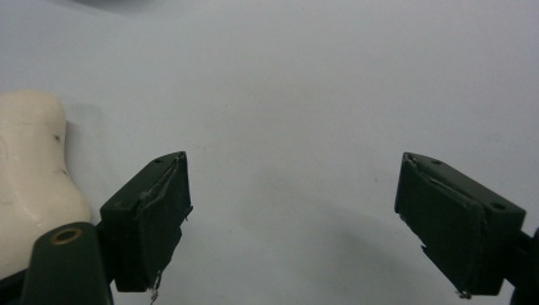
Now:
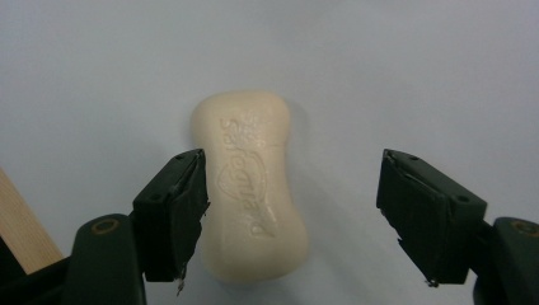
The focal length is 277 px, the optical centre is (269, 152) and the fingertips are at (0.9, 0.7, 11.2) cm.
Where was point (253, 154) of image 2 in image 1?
out of view
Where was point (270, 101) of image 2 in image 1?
[25, 91]
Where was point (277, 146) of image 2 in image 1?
[31, 125]
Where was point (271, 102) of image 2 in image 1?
[26, 92]
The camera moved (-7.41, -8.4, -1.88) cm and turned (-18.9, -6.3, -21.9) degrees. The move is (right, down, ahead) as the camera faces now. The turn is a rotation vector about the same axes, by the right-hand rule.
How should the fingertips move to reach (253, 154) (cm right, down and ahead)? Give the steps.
Same point in image 1: out of view, so can't triangulate
Depth by eye ≈ 12.6 cm
Right of the camera = (x - centre x) · depth / focal length = (253 - 269) · 12.6 / 277 = -0.7 cm
Down from the camera = (y - centre y) · depth / focal length = (154 - 152) · 12.6 / 277 = 0.1 cm
Offset = (right, down, depth) - fingertips = (-0.7, 0.1, 12.6) - (0.9, 0.7, 11.2) = (-1.6, -0.6, 1.4) cm
Is that point where the fingertips would close? maybe
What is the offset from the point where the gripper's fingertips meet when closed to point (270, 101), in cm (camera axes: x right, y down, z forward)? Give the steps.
Same point in image 1: (25, 91)
Lens distortion: small
Without the rotation = (25, 91) rotated by (18.9, 6.3, 21.9) degrees = (95, -100)
Shift in y = -100 - 101 = -201 px
Pixels from centre = -100 - 152 = -252 px
Depth = (focal length · move down - pixels from centre · move ahead) / shift = (277 · (-8.4) - (-252) · (-1.88)) / (-201) = (-2326.8 - 473.76) / (-201) = -2800.56 / (-201) = 13.9 cm
Right of the camera = (x - centre x) · depth / focal length = (270 - 269) · 13.9 / 277 = 0.1 cm
Down from the camera = (y - centre y) · depth / focal length = (101 - 152) · 13.9 / 277 = -2.6 cm
Offset = (right, down, depth) - fingertips = (0.1, -2.6, 13.9) - (0.9, 0.7, 11.2) = (-0.8, -3.3, 2.7) cm
Is that point where the fingertips would close? no
